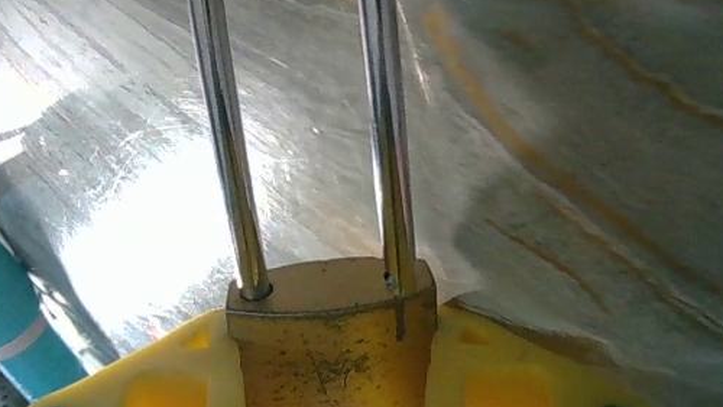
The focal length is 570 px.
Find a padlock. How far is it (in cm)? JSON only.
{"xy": [331, 335], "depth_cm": 7.7}
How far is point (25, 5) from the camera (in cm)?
12.9
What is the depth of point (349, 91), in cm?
7.8
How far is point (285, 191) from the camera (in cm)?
10.3
